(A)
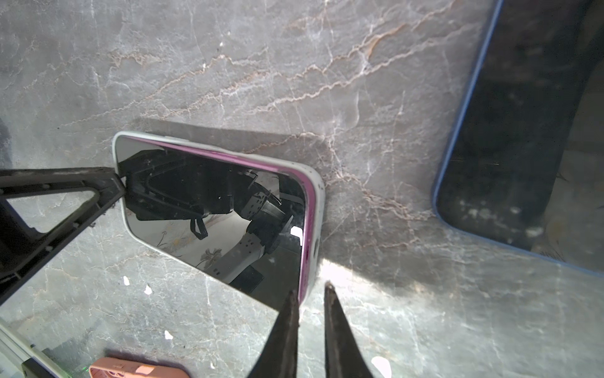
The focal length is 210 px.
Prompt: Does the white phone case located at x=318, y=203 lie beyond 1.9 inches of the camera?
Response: Yes.

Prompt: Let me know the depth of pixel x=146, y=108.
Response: 5.6 inches.

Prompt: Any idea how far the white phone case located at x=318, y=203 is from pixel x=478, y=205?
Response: 2.4 inches.

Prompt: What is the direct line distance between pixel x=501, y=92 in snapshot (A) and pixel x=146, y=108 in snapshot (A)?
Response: 7.4 inches.

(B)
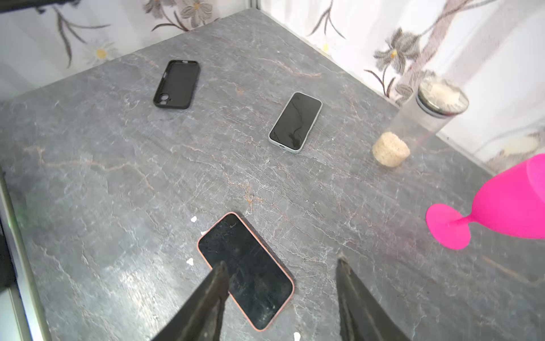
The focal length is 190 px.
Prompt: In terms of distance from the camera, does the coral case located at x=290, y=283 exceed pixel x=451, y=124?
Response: No.

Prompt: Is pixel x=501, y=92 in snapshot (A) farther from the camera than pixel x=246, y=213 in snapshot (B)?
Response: No.

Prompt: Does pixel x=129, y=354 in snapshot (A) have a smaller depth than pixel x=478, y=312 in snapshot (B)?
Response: Yes.

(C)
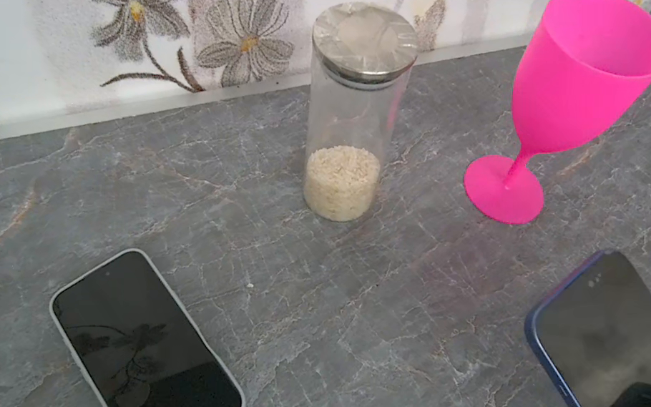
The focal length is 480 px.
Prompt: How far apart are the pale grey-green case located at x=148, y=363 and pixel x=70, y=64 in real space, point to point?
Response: 11.2 inches.

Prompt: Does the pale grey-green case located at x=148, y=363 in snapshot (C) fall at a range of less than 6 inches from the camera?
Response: No.

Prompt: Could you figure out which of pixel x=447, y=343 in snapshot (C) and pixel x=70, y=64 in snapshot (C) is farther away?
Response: Pixel x=70, y=64 in snapshot (C).

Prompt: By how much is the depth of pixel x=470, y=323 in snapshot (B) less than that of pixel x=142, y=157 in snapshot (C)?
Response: 6.1 inches.

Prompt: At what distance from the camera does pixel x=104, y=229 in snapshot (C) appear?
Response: 15.2 inches.

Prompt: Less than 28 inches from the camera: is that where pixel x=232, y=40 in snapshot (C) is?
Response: Yes.

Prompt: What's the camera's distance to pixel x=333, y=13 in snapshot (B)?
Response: 20.4 inches.

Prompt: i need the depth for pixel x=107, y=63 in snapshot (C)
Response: 18.2 inches.

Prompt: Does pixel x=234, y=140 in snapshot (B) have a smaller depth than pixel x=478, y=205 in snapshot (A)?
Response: No.

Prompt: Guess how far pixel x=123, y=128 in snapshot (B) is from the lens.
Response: 15.5 inches.

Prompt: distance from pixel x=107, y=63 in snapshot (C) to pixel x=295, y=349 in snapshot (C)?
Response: 12.4 inches.

